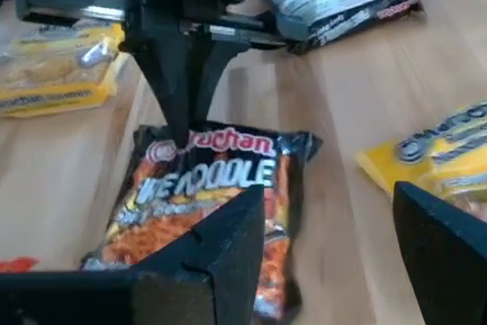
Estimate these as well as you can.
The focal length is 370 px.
[request] would 4 inches of forward travel leave the gripper short of the yellow Maruchan noodle packet located at (x=52, y=75)
Options: Yes | No
[reply] Yes
[request] Does the end effector need a leftward or rightward shift to align with the yellow Maruchan noodle packet located at (x=52, y=75)?
Options: left | right
[reply] left
